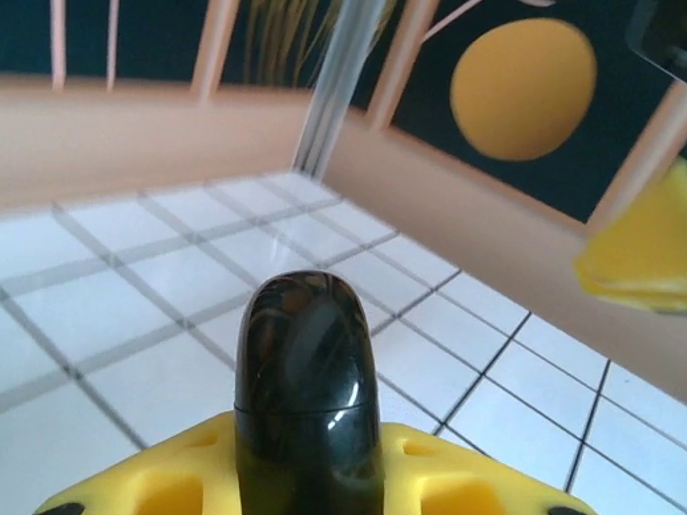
Please identify which of the spot at pixel (537, 440) and the spot at pixel (502, 147) is nearest the camera. The spot at pixel (537, 440) sits closer.
Not the pixel distance, the real one: how far is the spot at pixel (83, 185) from the spot at pixel (537, 440), in millimeters? Straight line: 508 millimeters.
Quick one: depth of the spot at pixel (323, 154), in millimeters? That's 858 millimeters.
What's the length of the vector from the spot at pixel (281, 109) to the spot at pixel (346, 260), in millimeters? About 282 millimeters.
Looking at this photo, what's the depth of the spot at pixel (281, 109), in millimeters? It's 764 millimeters away.
Which is farther away in this picture, the spot at pixel (553, 133) or the spot at pixel (83, 185)? the spot at pixel (553, 133)
